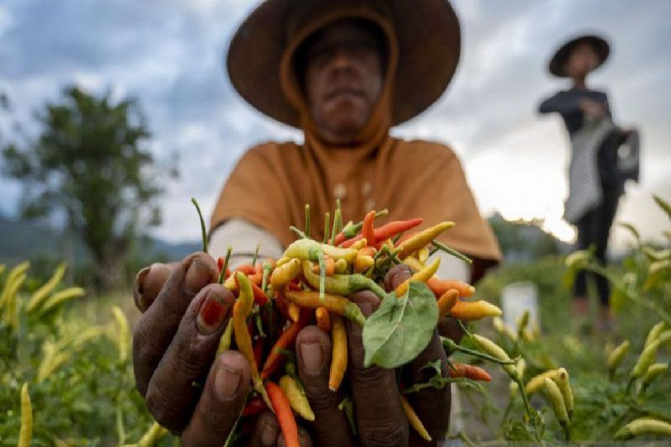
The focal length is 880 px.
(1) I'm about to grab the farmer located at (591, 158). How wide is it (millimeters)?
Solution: 378 mm
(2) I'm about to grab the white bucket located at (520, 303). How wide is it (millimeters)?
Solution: 267 mm
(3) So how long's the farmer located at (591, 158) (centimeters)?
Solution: 165.9 cm
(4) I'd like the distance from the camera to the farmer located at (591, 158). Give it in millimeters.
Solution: 4899 mm
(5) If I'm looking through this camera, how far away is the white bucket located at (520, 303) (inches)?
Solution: 184.6 in
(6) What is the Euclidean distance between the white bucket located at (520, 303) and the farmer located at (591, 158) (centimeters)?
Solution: 93.2 cm
